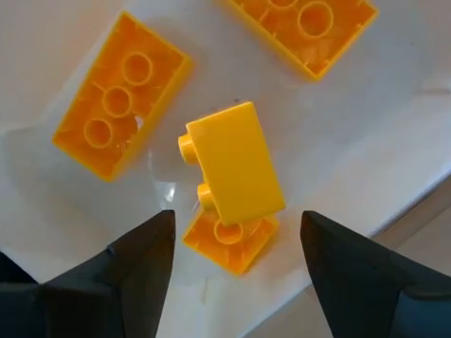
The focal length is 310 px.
**Determine the lateral and vertical displacement of the end effector required to align it with the orange block at pixel (230, 244) in the gripper frame.**
Shift 3 mm left and 28 mm down.

**Where's the yellow-orange block at pixel (140, 67) relative to the claw, left or right?**
Left, no doubt.

**Suppose you drive the end effector forward by 58 mm. Would you still come up short of the orange block at pixel (230, 244)?**
No

**How deep is the yellow-orange block at pixel (140, 67) relative to the fingertips, in the gripper's pointing direction?**
Roughly 39 mm ahead of the tips.

**How much up-down offset separates the yellow-orange block at pixel (140, 67) from the TCP's approach line in the tool frame?**
Should be 53 mm up.

